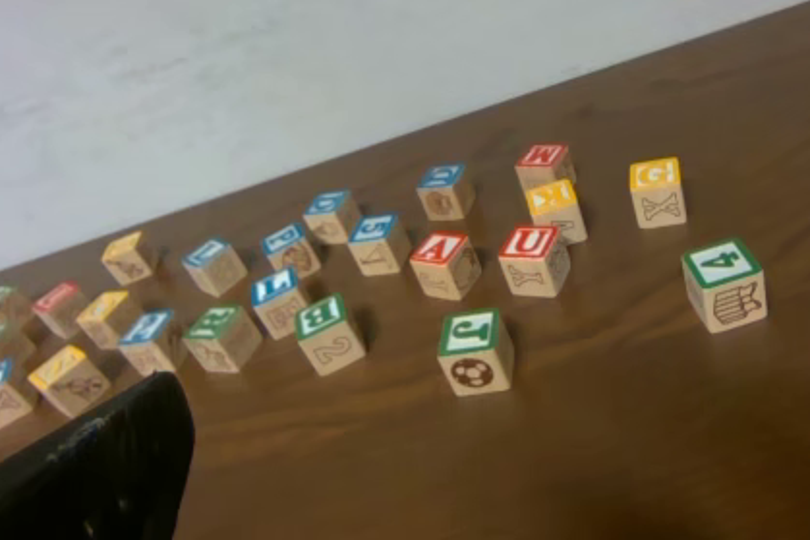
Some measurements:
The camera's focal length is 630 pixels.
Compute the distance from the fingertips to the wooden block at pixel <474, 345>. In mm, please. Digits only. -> 221
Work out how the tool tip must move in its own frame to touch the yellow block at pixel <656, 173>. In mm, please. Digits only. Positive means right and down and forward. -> (99, 82, 286)
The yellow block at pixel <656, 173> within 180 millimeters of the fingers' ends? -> no
